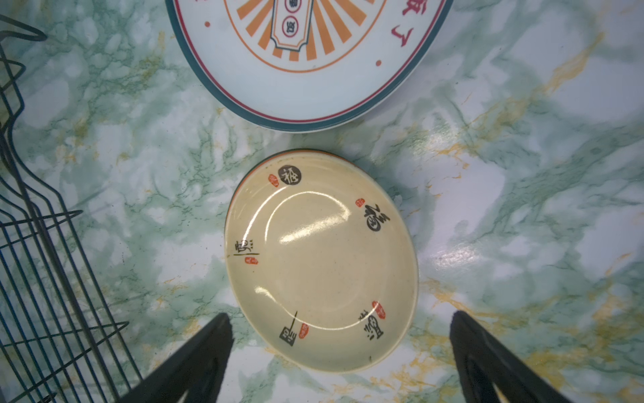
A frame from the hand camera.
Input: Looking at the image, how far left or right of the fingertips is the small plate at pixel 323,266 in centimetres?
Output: Approximately 1.1 cm to the left.
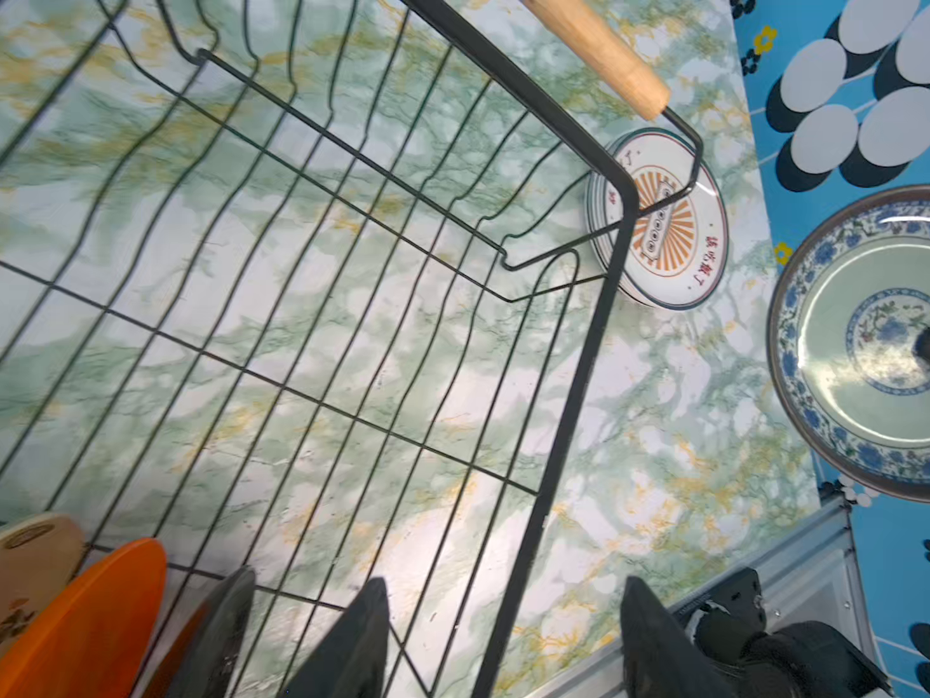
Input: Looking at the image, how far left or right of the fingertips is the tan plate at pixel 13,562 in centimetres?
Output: Approximately 24.1 cm to the left.
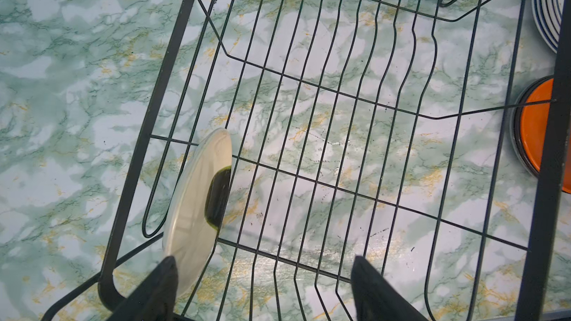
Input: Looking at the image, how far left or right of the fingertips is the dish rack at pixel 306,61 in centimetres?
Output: Approximately 6.5 cm to the right.
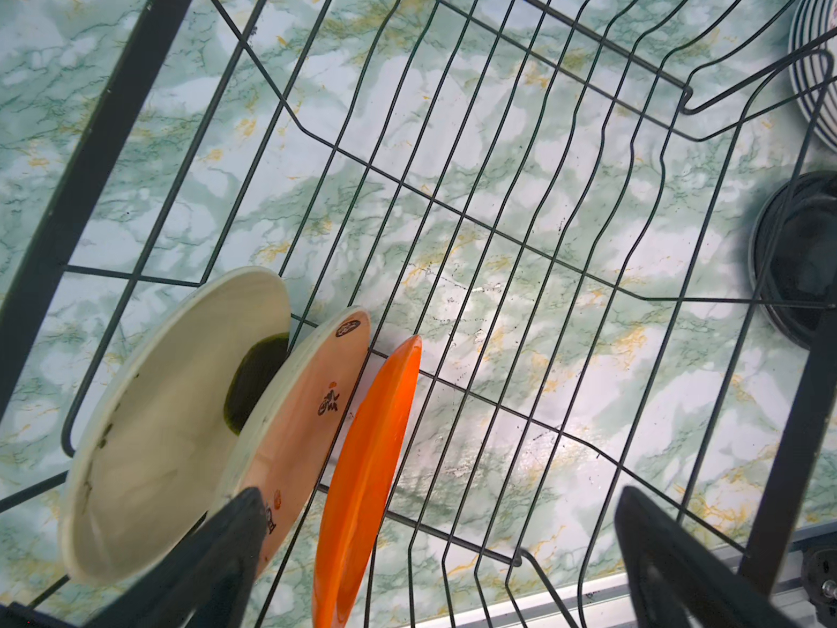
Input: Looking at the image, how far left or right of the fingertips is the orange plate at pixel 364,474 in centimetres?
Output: Approximately 3.0 cm to the left.
